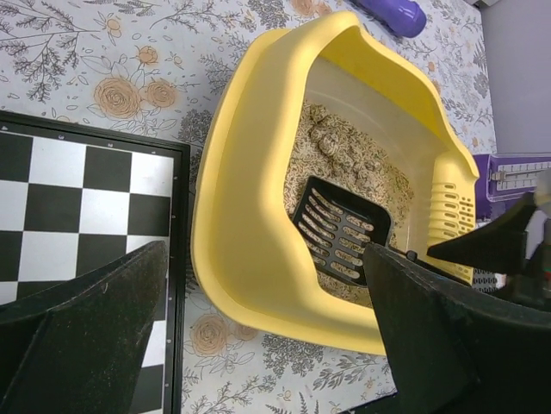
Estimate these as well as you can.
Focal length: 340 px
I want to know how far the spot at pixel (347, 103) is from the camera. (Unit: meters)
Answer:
The camera is separated from the spot at pixel (347, 103) by 0.418 m.
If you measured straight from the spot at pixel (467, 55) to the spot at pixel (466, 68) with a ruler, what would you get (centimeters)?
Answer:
Between the spot at pixel (467, 55) and the spot at pixel (466, 68), the distance is 3.3 cm.
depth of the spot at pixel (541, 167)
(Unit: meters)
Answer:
The camera is separated from the spot at pixel (541, 167) by 0.476 m.
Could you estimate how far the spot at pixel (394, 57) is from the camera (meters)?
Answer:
The distance from the camera to the spot at pixel (394, 57) is 0.299 m.
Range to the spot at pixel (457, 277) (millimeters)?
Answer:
The estimated depth of the spot at pixel (457, 277) from the camera is 385 mm.
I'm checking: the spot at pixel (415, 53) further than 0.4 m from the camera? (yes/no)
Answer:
Yes.
